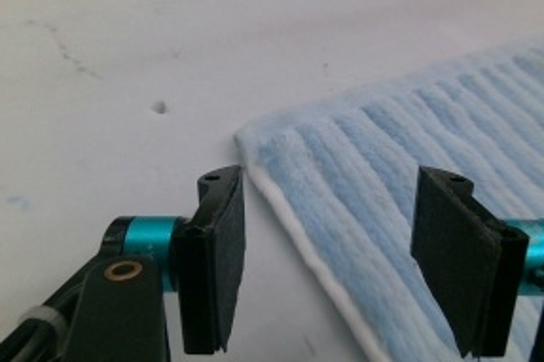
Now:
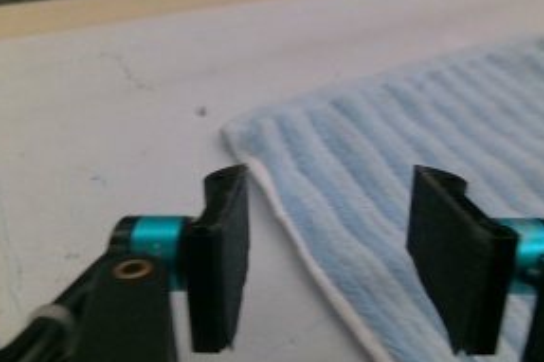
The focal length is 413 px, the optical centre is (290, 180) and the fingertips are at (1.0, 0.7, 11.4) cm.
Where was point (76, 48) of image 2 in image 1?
out of view
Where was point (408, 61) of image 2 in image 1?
[427, 61]
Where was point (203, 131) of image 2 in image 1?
[166, 134]
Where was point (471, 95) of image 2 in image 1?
[505, 104]
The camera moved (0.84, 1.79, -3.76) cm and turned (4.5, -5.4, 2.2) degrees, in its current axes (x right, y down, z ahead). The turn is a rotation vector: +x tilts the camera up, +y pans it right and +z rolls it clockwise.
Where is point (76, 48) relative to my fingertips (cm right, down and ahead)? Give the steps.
Same point in image 1: out of view, so can't triangulate
Estimated depth ≈ 22.3 cm
Right of the camera = (x − centre x) × depth ÷ focal length = (76 − 290) × 22.3 ÷ 413 = -11.6 cm
Down from the camera = (y − centre y) × depth ÷ focal length = (48 − 180) × 22.3 ÷ 413 = -7.1 cm
Offset = (right, down, depth) − fingertips = (-11.6, -7.1, 22.3) − (1.0, 0.7, 11.4) = (-12.6, -7.8, 10.9) cm
Would the fingertips close on that exact spot? no
